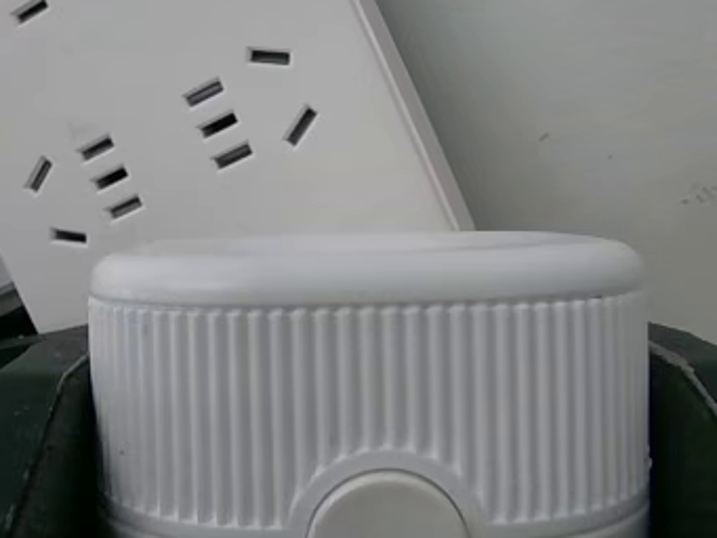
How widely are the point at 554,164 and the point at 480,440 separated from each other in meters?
0.153

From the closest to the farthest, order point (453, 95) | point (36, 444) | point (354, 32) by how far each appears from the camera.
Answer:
point (36, 444), point (354, 32), point (453, 95)

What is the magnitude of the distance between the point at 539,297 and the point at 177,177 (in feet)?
0.356

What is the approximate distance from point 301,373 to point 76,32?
120 mm

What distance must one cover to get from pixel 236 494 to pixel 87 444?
1.7 cm

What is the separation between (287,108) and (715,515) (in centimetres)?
11.3

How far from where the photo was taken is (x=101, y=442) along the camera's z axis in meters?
0.077

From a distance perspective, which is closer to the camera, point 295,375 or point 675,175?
point 295,375

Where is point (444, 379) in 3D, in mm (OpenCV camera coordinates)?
(7, 9, 72)

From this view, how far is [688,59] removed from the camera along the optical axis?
0.190 metres

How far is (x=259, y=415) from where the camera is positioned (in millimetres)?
71

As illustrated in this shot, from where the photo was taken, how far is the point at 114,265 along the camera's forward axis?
0.076 m

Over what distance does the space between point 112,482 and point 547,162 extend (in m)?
0.163

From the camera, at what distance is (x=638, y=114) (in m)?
0.200

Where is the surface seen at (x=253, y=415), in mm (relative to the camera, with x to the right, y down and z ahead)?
(-9, 13, 71)

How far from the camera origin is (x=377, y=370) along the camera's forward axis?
71 millimetres

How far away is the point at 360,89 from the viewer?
0.163 m

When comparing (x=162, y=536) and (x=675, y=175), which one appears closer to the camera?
(x=162, y=536)

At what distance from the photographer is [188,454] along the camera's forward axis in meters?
0.072

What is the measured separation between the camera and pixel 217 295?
0.230 ft

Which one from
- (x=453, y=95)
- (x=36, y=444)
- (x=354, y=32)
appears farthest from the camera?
(x=453, y=95)

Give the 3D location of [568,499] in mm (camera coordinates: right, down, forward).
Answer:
(18, 20, 74)
